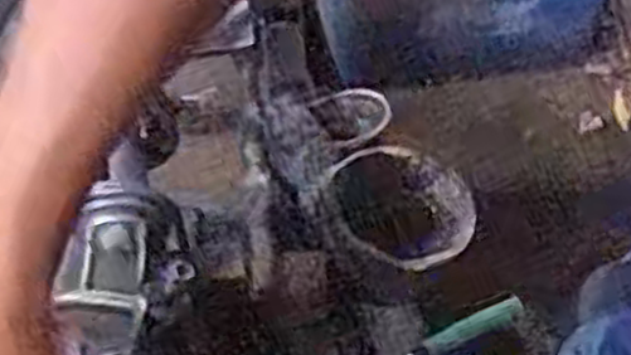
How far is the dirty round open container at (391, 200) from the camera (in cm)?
82.8
